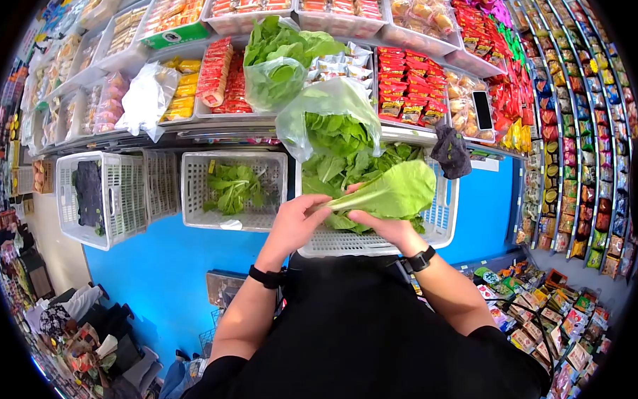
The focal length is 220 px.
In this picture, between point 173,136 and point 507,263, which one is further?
point 507,263

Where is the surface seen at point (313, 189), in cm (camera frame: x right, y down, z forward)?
(-2.1, -4.1, 87.7)

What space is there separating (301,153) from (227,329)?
41.7 centimetres

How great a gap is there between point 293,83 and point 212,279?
1499 millimetres

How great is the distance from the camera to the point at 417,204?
349 millimetres

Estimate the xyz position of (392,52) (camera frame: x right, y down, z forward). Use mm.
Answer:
(259, -510, 594)

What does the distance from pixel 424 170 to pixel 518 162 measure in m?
2.513

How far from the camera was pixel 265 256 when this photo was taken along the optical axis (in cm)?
40.5

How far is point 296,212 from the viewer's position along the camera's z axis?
409 mm

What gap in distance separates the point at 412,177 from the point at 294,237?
238 millimetres

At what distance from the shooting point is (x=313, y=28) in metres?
0.556

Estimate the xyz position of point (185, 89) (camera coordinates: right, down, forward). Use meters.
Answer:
(-0.492, -0.397, 0.606)

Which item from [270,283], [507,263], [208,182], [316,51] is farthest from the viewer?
[507,263]

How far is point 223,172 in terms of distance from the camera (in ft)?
3.579

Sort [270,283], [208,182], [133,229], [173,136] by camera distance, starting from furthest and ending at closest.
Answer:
[208,182] > [173,136] > [133,229] > [270,283]

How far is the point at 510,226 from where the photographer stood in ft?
5.972

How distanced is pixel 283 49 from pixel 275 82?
0.089 meters

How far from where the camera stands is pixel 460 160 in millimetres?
640

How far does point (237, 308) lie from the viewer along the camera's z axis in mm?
361

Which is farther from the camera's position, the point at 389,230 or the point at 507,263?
the point at 507,263

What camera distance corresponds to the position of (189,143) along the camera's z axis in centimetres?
110.9

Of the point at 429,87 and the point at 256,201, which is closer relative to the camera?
the point at 429,87

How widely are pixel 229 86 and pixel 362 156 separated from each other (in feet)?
1.849
